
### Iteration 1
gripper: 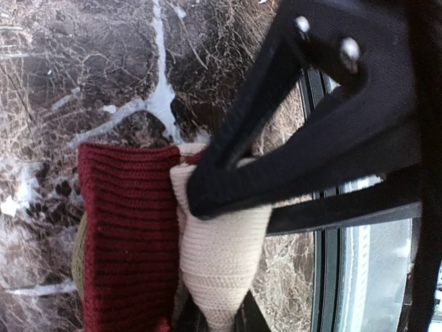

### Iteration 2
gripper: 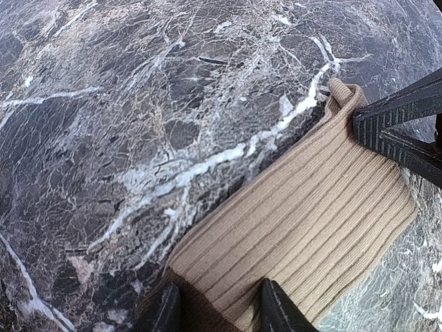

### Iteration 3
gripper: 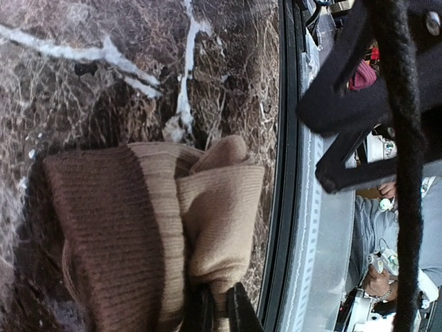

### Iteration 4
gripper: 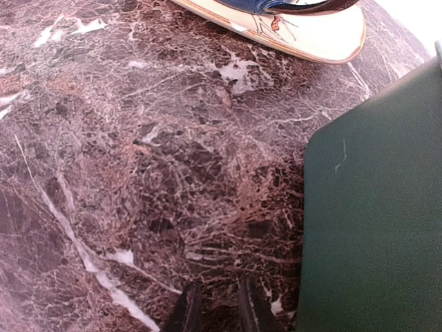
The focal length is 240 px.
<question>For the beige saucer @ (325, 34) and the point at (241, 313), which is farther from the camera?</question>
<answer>The beige saucer @ (325, 34).</answer>
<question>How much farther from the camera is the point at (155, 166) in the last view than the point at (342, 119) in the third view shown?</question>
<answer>4 cm.</answer>
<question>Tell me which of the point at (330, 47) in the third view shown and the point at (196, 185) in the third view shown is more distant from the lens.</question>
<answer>The point at (330, 47) in the third view shown.</answer>
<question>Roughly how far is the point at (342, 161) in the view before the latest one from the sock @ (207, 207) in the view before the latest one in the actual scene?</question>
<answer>6 cm.</answer>
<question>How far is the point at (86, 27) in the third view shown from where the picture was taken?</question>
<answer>6 cm.</answer>
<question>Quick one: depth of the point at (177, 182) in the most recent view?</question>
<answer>10 cm.</answer>
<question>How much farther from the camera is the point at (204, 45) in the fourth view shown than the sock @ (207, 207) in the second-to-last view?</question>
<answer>4 cm.</answer>
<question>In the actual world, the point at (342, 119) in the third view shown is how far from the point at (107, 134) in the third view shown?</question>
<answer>8 cm.</answer>
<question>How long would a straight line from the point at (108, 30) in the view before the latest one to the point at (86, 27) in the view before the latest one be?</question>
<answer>1 cm.</answer>
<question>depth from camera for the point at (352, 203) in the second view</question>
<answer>11 cm.</answer>
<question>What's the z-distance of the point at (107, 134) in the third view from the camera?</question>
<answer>7 cm.</answer>
